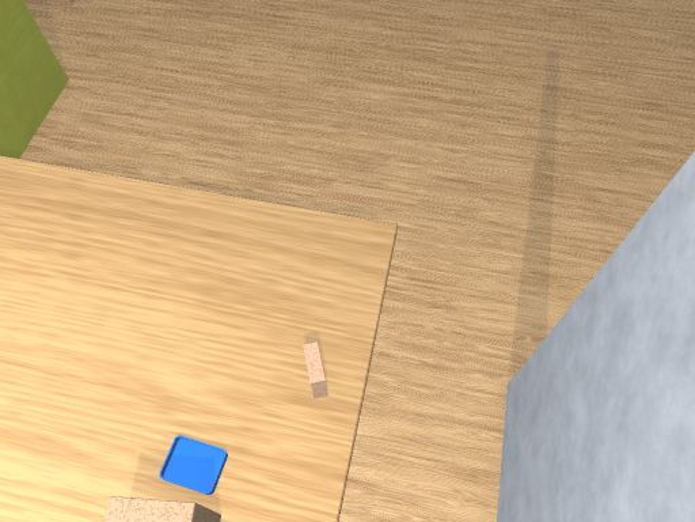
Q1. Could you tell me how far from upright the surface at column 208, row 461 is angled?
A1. 90°

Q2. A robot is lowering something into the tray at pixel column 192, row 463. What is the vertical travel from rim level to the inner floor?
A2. 11 millimeters

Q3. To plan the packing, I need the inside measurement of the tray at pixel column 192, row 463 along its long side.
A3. 66 millimeters

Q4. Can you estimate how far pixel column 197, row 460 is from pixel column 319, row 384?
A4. 182 millimeters

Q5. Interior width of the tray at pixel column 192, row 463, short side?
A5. 50 millimeters

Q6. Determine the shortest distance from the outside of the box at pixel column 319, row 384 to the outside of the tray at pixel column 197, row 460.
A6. 127 millimeters

